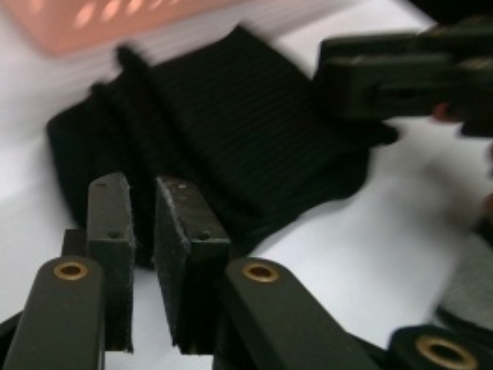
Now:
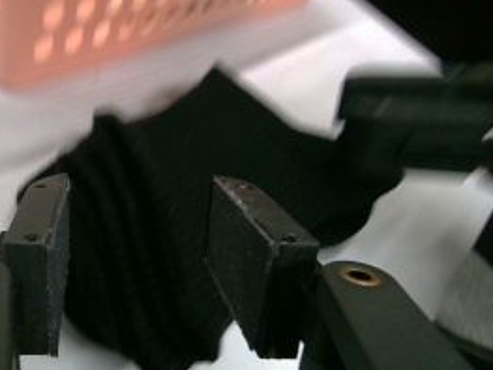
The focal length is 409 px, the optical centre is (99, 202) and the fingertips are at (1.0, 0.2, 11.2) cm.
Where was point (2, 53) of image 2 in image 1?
[47, 19]
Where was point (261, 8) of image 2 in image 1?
out of view
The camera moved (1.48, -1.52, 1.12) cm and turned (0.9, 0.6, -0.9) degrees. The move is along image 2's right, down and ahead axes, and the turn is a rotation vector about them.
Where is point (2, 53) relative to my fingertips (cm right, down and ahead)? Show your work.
In image 1: (47, 19)
Lens distortion: small
Without the rotation = (47, 19) rotated by (-0.9, -0.6, 0.9) degrees = (46, 26)
Shift in x = 46 - 2 = 44 px
Pixels from centre = 46 - 99 = -53 px
Depth = (focal length × move right - pixels from centre × move ahead) / shift = (409 × 1.48 - (-53) × 1.12) / 44 = (605.32 - (-59.36)) / 44 = 664.68 / 44 = 15.1 cm
Right of the camera = (x - centre x) × depth / focal length = (2 - 99) × 15.1 / 409 = -3.6 cm
Down from the camera = (y - centre y) × depth / focal length = (53 - 202) × 15.1 / 409 = -5.5 cm
From the fingertips = (right, down, depth) - fingertips = (-3.6, -5.5, 15.1) - (1.0, 0.2, 11.2) = (-4.6, -5.7, 3.9) cm
Would closing now pinch that exact spot? no
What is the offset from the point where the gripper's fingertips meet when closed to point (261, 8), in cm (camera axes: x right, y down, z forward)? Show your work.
In image 1: out of view, so can't triangulate
Estimated depth ≈ 25.8 cm
Right of the camera ≈ 10.3 cm
Down from the camera ≈ -12.4 cm
From the fingertips = (right, down, depth) - fingertips = (10.3, -12.4, 25.8) - (1.0, 0.2, 11.2) = (9.3, -12.6, 14.6) cm
Would closing now pinch that exact spot? no
